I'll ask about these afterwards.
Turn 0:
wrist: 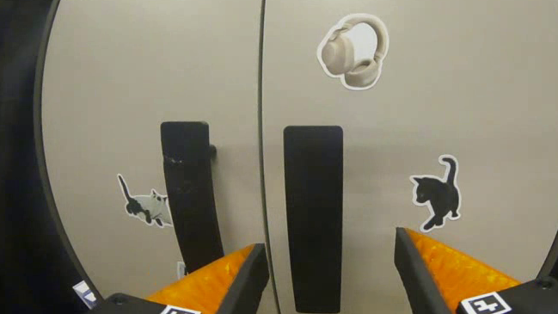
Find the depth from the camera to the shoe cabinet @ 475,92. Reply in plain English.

It's roughly 150 mm from the lens.

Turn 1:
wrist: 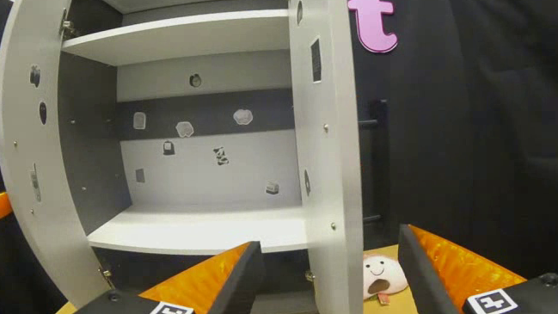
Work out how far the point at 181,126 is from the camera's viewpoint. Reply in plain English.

Roughly 329 mm.

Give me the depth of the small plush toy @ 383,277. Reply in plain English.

I'd say 318 mm.

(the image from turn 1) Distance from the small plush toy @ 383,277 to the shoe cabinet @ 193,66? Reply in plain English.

392 mm

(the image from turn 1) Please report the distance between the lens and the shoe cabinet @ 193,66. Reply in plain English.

It's 314 mm away.

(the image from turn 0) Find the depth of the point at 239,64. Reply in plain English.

It's about 180 mm away.

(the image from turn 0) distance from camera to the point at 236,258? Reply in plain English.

Looks like 139 mm.

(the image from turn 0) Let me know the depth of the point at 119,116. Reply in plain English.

Estimated at 209 mm.

